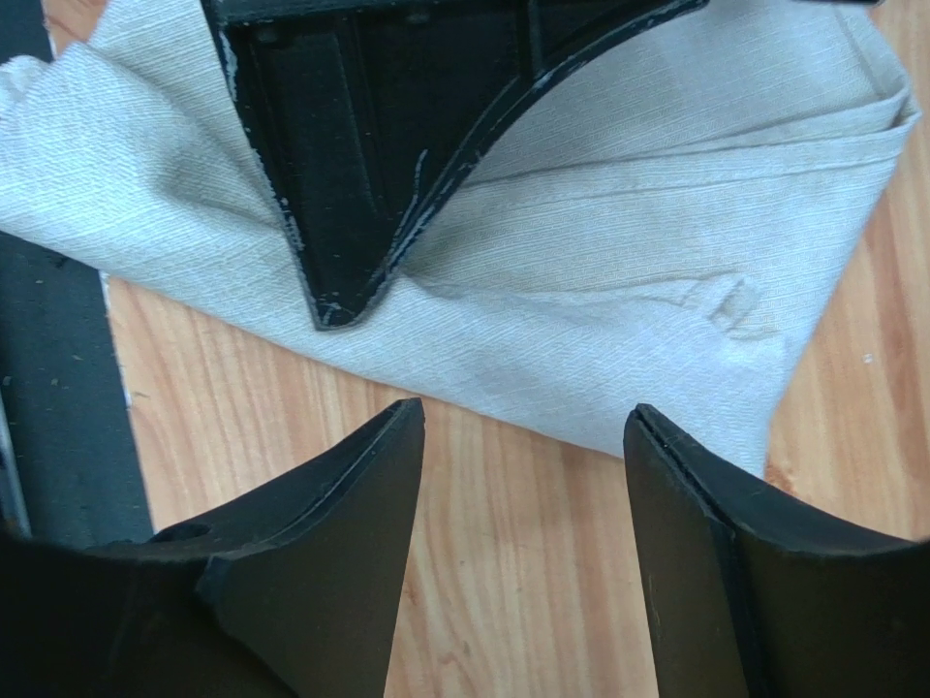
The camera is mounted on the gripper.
Prompt: left or right of the jaws: the large beige woven napkin at (614,284)
[A] right
[B] left
Response: A

Prompt: Tell me whether the jaws would still fall short of the large beige woven napkin at (614,284) once pushed 2.9 centimetres along their axis.
[A] No
[B] Yes
Response: B

